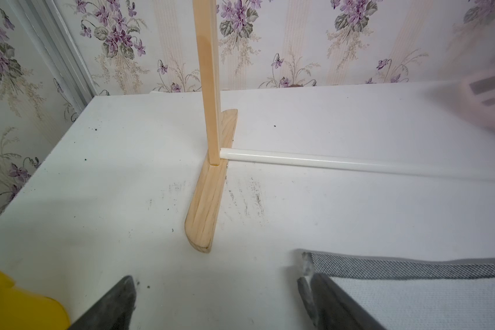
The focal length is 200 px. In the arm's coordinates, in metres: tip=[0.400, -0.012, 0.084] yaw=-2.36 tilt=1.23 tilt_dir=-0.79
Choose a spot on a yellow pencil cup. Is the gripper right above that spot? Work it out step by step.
Yellow pencil cup: at (2, 317)
Where the gripper would land: (226, 317)
Offset right in the image: about -0.124 m
Offset up in the image: about -0.008 m
Image right, in the arm's axes = (cos(yaw), sin(yaw)) = (cos(-2.36), sin(-2.36)) = (-0.710, -0.704)
Image up, in the arm's axes = (-sin(yaw), cos(yaw)) = (0.704, -0.710)
Move = offset right * image right + offset up * image up = -0.124 * (-0.710, -0.704) + (-0.008) * (0.704, -0.710) = (0.082, 0.093) m
New position = tip + move = (0.400, -0.012) + (0.082, 0.093) = (0.482, 0.081) m
Distance to move = sqrt(0.082^2 + 0.093^2) = 0.124 m
Lined up (within 0.02 m)? 0.124 >= 0.02, so no
